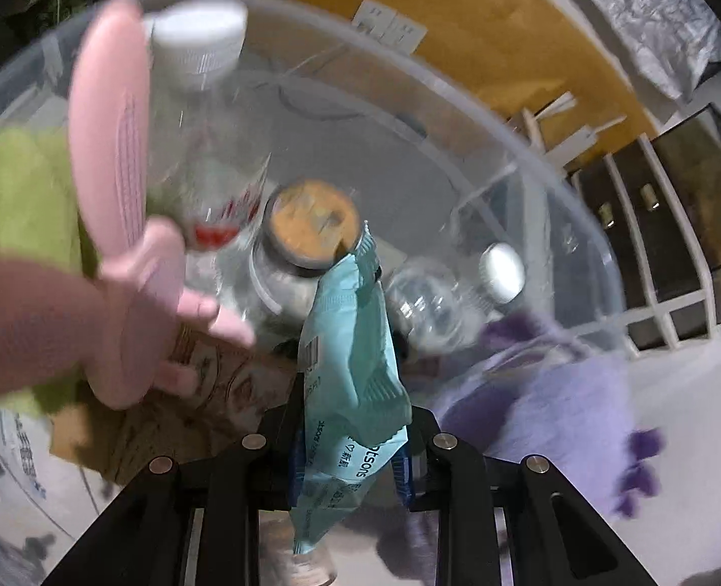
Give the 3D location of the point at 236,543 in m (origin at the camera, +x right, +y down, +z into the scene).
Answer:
(-0.021, 0.044, 0.038)

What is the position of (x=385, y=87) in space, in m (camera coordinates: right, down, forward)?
(0.016, -0.121, 0.154)

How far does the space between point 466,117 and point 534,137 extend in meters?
0.544

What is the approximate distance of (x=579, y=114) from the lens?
0.523 m

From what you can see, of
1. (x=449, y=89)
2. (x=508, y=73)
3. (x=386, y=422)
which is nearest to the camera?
(x=386, y=422)

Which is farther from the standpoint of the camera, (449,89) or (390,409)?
(449,89)

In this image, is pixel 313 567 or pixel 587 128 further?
pixel 587 128

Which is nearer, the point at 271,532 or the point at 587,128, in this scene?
the point at 271,532

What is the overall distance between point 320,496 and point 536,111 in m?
0.868

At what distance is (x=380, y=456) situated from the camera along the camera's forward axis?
71mm

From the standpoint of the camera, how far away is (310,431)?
80 mm

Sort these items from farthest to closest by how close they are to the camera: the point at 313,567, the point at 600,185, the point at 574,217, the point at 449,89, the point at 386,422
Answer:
the point at 600,185 → the point at 313,567 → the point at 574,217 → the point at 449,89 → the point at 386,422

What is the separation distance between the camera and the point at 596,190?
0.414 metres

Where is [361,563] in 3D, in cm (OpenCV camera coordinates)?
(0.4, 27.1, 22.5)

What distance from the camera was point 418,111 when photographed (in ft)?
0.530

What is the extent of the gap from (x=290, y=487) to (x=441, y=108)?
0.190 meters

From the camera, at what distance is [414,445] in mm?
74

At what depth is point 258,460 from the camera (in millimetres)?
66

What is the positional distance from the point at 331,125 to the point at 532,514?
21.7 centimetres

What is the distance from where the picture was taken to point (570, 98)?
50.4 centimetres

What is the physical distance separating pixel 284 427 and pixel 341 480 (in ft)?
0.073

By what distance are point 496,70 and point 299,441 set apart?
830 mm

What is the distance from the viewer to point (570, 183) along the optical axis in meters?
0.489
